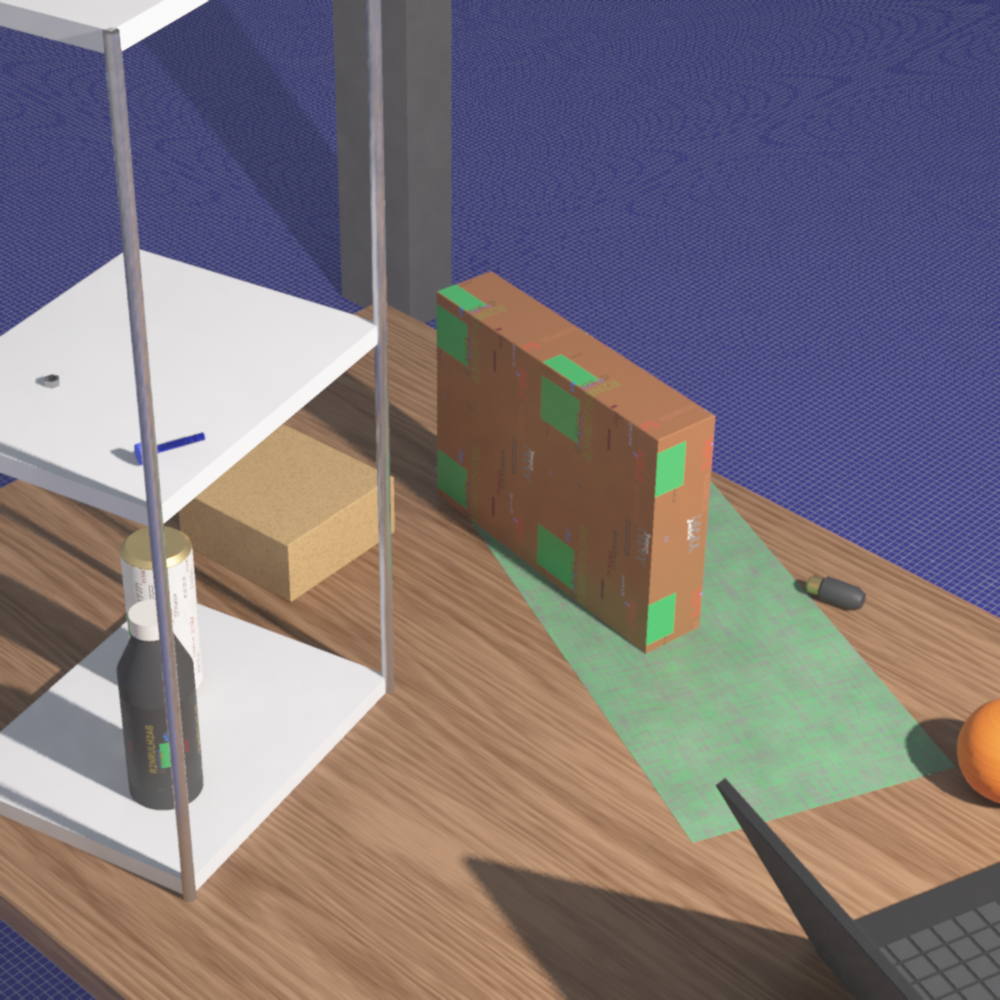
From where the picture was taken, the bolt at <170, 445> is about 4.9 feet away.
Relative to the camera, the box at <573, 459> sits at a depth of 6.1 feet.
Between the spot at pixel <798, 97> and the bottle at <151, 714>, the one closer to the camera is the bottle at <151, 714>.
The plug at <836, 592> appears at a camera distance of 6.3 feet.
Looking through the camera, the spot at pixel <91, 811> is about 5.5 feet away.
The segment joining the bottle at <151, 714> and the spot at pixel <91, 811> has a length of 0.3 feet.
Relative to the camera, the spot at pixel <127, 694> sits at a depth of 5.4 feet.
